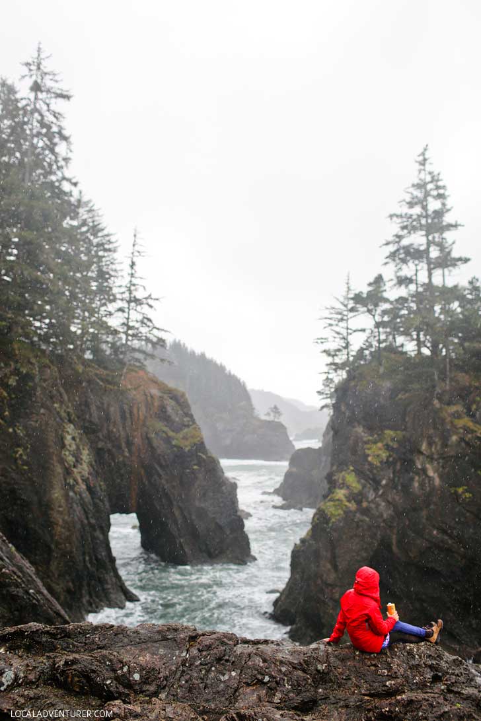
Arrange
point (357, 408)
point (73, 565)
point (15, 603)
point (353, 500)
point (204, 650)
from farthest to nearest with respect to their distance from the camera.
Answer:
point (357, 408)
point (353, 500)
point (73, 565)
point (15, 603)
point (204, 650)

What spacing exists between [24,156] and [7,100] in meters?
3.04

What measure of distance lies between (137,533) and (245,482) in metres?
32.7

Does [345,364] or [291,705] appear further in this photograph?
[345,364]

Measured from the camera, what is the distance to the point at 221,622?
56.9 feet

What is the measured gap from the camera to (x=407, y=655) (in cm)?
552

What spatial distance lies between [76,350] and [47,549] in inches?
421

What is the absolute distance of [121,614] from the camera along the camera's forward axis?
16.4 meters

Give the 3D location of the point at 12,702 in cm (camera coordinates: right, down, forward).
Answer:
(-263, 394, 434)

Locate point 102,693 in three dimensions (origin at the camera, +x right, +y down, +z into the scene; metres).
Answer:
(-1.77, 4.26, 4.82)

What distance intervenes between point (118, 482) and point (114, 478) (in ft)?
1.69

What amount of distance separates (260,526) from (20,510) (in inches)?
1077

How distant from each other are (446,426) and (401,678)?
45.9ft

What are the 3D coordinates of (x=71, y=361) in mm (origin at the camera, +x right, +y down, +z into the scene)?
(-9299, 55, 20750)

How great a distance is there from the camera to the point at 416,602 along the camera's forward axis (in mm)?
15156

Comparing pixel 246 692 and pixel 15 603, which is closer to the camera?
pixel 246 692

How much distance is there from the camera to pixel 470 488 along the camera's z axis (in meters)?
15.2

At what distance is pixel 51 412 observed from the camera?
1602cm

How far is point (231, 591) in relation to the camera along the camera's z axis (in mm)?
20719

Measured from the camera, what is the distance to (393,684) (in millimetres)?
5035

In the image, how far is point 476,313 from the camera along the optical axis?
1841cm

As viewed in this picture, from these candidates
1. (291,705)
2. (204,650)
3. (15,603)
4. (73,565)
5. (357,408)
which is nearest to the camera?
(291,705)

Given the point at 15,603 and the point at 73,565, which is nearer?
the point at 15,603
